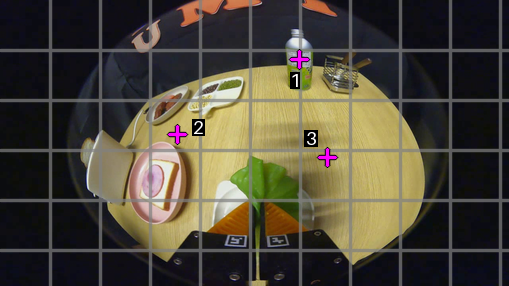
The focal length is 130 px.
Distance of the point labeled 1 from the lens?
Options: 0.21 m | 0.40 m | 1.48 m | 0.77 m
0.21 m
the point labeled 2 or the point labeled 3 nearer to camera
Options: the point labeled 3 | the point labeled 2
the point labeled 3
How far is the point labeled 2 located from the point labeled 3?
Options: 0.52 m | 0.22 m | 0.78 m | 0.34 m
0.34 m
